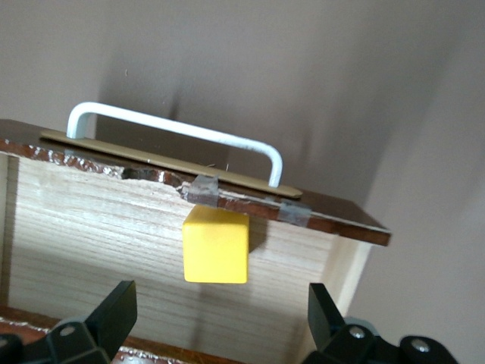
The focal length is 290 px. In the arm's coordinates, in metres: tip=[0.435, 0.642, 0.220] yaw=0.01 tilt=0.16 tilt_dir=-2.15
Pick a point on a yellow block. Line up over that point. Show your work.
Yellow block: pixel (214, 233)
Where the gripper would land: (235, 244)
Offset right in the picture ≈ -0.015 m
Offset up in the picture ≈ 0.009 m
Picture right, in the arm's axes = (cos(yaw), sin(yaw)) = (cos(0.01), sin(0.01)) = (1.000, 0.010)
Picture up, in the arm's axes = (-sin(yaw), cos(yaw)) = (-0.010, 1.000)
Move = offset right × picture right + offset up × picture up = -0.015 × (1.000, 0.010) + 0.009 × (-0.010, 1.000) = (-0.015, 0.009) m
Goal = tip + move = (0.435, 0.642) + (-0.015, 0.009) = (0.420, 0.651) m
Distance to move = √((-0.015)² + 0.009²) = 0.017 m
Lined up to begin with (within 0.02 m)? 0.017 < 0.02, so yes
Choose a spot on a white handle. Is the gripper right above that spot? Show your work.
White handle: pixel (79, 114)
Where the gripper would land: (235, 244)
Offset right in the picture ≈ -0.118 m
Offset up in the picture ≈ 0.096 m
Picture right, in the arm's axes = (cos(yaw), sin(yaw)) = (cos(0.01), sin(0.01)) = (1.000, 0.010)
Picture up, in the arm's axes = (-sin(yaw), cos(yaw)) = (-0.010, 1.000)
Move = offset right × picture right + offset up × picture up = -0.118 × (1.000, 0.010) + 0.096 × (-0.010, 1.000) = (-0.119, 0.095) m
Goal = tip + move = (0.435, 0.642) + (-0.119, 0.095) = (0.316, 0.737) m
Distance to move = √((-0.119)² + 0.095²) = 0.152 m
Lined up (within 0.02 m)? 0.152 ≥ 0.02, so no
